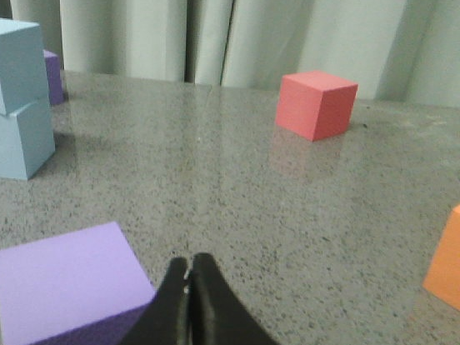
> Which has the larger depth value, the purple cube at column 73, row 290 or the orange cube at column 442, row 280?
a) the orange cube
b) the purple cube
a
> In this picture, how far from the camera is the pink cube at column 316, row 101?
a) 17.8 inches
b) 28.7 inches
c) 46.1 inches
a
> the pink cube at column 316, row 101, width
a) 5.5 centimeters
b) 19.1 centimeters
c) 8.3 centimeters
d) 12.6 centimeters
c
